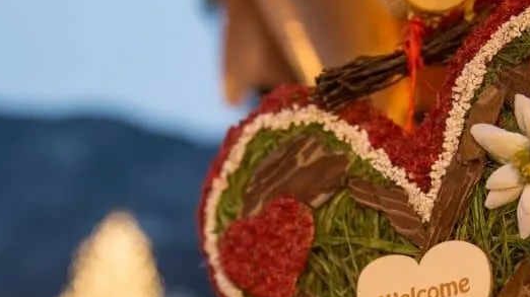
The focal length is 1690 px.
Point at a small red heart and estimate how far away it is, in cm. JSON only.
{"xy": [269, 250], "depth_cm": 81.0}
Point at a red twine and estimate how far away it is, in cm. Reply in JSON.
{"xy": [413, 65], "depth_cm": 81.3}
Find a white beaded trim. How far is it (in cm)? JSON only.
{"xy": [422, 207], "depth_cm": 77.4}
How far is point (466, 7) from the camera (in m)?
0.835
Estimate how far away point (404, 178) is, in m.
0.781
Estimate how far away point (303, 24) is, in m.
1.004
